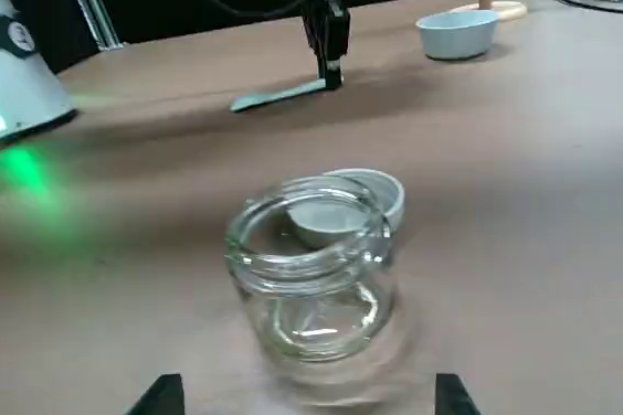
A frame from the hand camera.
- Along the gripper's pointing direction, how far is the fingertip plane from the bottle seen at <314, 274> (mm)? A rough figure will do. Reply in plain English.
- The gripper's remaining advance to be level with the bottle seen at <314, 274> is 55 mm.
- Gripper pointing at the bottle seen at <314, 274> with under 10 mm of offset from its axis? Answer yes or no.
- no
